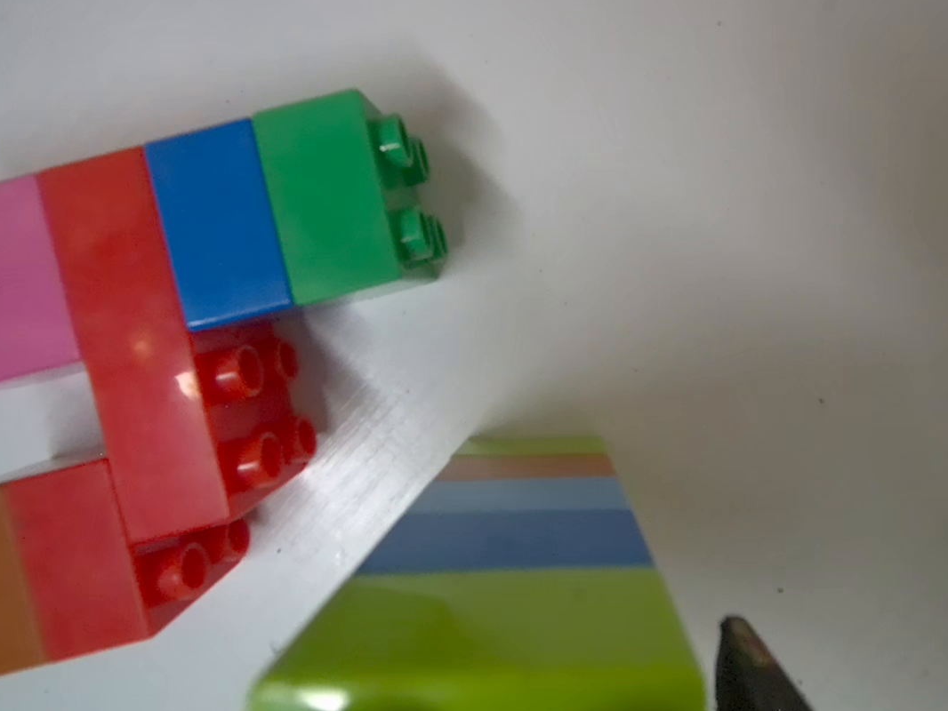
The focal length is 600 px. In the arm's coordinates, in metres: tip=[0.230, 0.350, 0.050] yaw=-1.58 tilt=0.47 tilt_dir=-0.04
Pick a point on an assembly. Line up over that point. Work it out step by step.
Assembly: pixel (140, 351)
Where the gripper would land: (540, 563)
Offset right in the image ≈ -0.072 m
Offset up in the image ≈ 0.044 m
Image right, in the arm's axes = (cos(yaw), sin(yaw)) = (cos(-1.58), sin(-1.58)) = (-0.009, -1.000)
Image up, in the arm's axes = (-sin(yaw), cos(yaw)) = (1.000, -0.009)
Move = offset right × image right + offset up × image up = -0.072 × (-0.009, -1.000) + 0.044 × (1.000, -0.009) = (0.045, 0.072) m
Goal = tip + move = (0.230, 0.350) + (0.045, 0.072) = (0.275, 0.422) m
Distance to move = √(0.045² + 0.072²) = 0.085 m
Lined up to begin with (within 0.02 m)? 0.085 ≥ 0.02, so no
